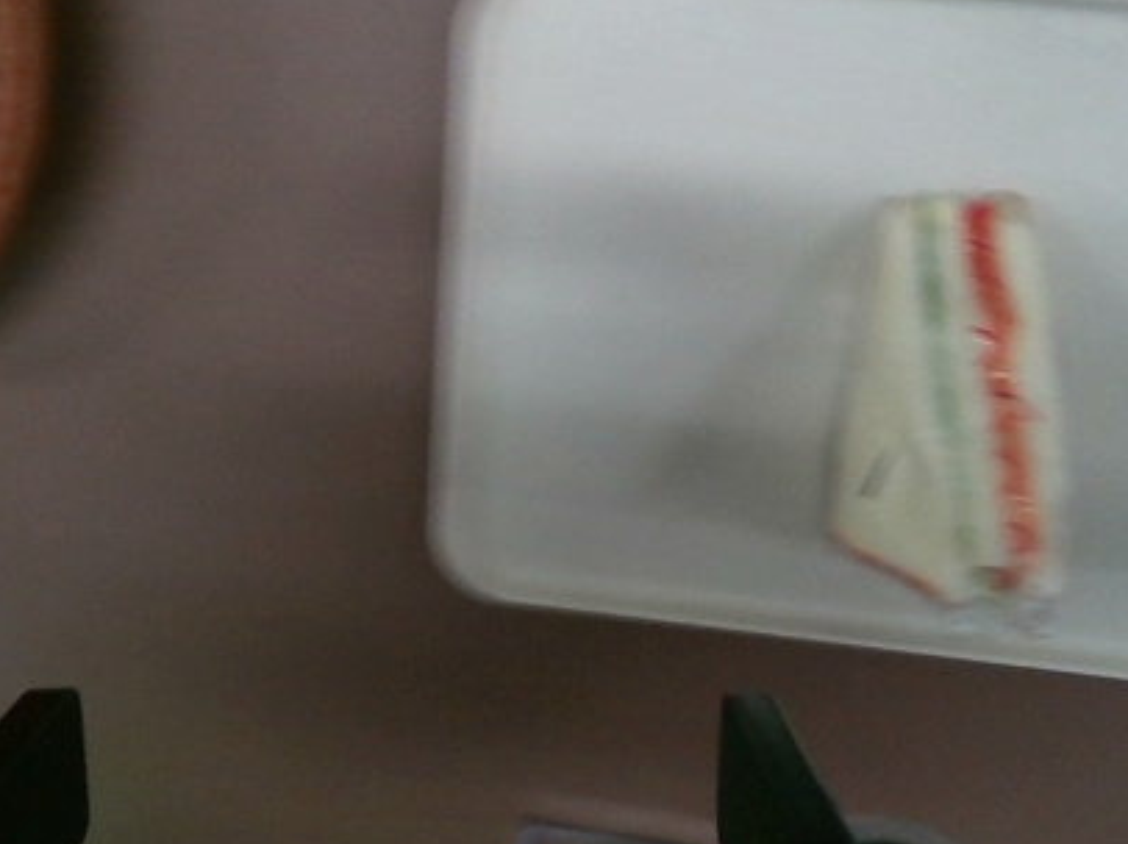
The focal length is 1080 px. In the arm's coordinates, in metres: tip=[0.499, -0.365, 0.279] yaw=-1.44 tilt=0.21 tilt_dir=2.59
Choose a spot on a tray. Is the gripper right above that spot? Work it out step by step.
Tray: pixel (684, 134)
Where the gripper would land: (547, 269)
Error right in the picture ≈ 0.049 m
Error up in the picture ≈ 0.052 m
Picture right, in the arm's axes = (cos(yaw), sin(yaw)) = (cos(-1.44), sin(-1.44)) = (0.130, -0.991)
Picture up, in the arm's axes = (-sin(yaw), cos(yaw)) = (0.991, 0.130)
Move = error right × picture right + error up × picture up = 0.049 × (0.130, -0.991) + 0.052 × (0.991, 0.130) = (0.058, -0.042) m
Target = tip + move = (0.499, -0.365) + (0.058, -0.042) = (0.557, -0.407) m
Distance to move = √(0.058² + (-0.042)²) = 0.072 m
Lined up (within 0.02 m)? 0.072 ≥ 0.02, so no
